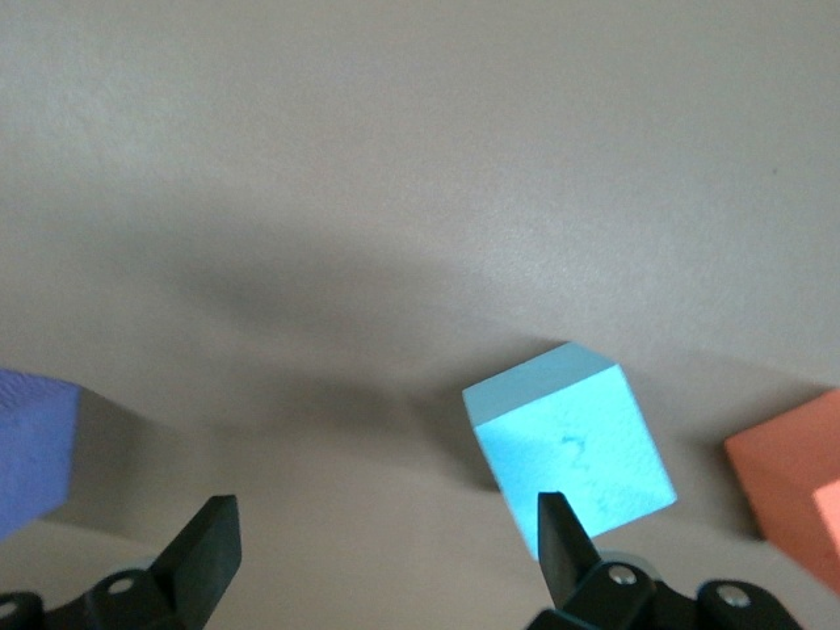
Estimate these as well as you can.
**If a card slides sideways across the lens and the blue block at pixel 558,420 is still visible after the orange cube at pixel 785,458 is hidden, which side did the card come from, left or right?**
Right

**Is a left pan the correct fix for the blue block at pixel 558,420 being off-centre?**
No

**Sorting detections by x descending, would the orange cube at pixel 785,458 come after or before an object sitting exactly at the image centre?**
Before

